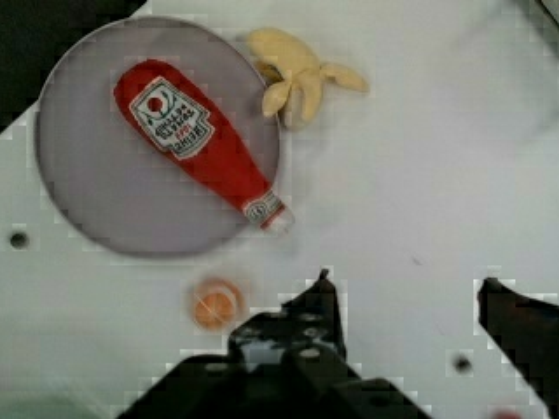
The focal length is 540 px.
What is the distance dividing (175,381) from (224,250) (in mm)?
440

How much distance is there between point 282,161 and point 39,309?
0.28 m

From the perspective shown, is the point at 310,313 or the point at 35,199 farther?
the point at 35,199

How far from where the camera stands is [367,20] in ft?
1.73

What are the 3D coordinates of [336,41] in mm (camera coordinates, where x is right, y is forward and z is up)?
(56, 528, 166)

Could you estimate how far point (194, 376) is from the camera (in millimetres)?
103

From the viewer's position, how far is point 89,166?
0.52m

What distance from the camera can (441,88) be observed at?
52.7cm

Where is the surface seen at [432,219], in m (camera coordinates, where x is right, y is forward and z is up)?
(0.154, 0.538, -0.010)

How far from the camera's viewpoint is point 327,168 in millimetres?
530

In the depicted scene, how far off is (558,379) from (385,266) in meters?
0.41

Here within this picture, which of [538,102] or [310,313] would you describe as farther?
[538,102]

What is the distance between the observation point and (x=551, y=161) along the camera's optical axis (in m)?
0.54

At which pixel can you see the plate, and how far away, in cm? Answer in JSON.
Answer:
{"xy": [86, 187], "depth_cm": 51.8}

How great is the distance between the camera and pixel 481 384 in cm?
53.0

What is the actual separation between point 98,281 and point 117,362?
0.08m

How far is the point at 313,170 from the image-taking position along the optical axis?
0.53 metres

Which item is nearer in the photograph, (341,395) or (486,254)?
(341,395)
